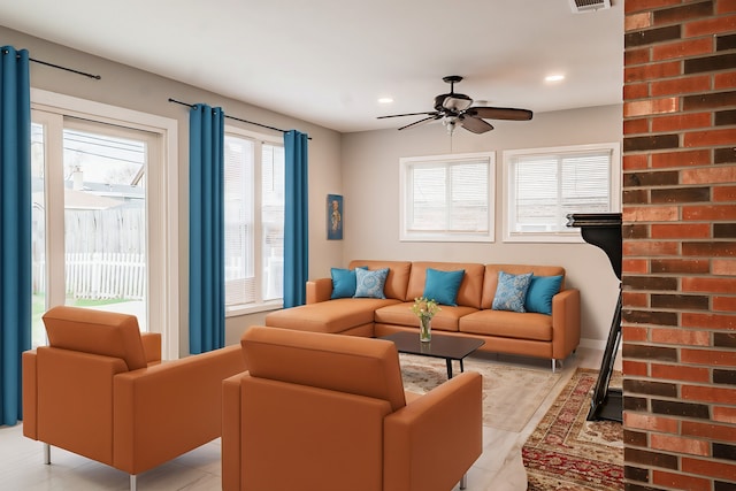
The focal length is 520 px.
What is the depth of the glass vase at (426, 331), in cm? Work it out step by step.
Opposite edges: (425, 316), (425, 342)
Physical size ~ 21.7 cm
Size in pixels = 342 - 316 = 26 px
Distance = focal length * physical size / size in pixels = 520 * 21.7 / 26 = 434.0 cm
